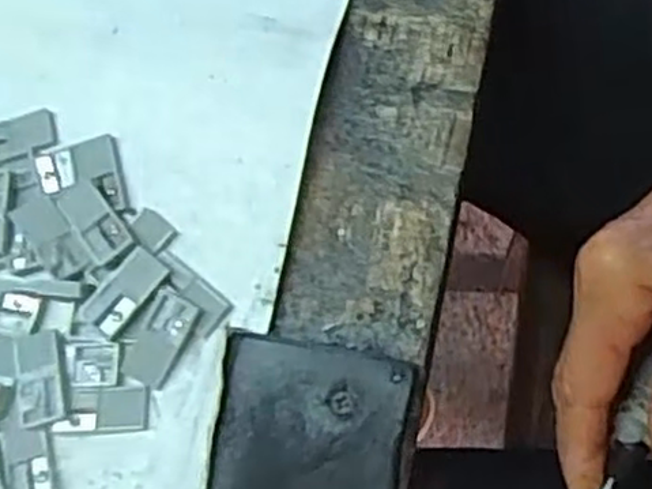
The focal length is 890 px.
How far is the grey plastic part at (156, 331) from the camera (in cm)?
27.2
